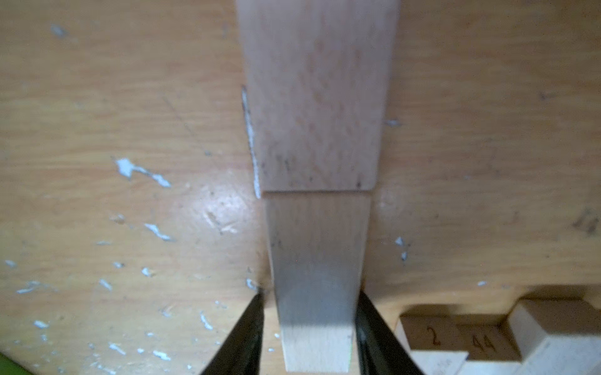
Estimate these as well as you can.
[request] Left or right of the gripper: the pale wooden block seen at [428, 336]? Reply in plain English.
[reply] The side of the gripper that the pale wooden block seen at [428, 336] is on is the right.
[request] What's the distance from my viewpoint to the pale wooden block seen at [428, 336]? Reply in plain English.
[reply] The pale wooden block seen at [428, 336] has a depth from the camera of 8.9 cm.
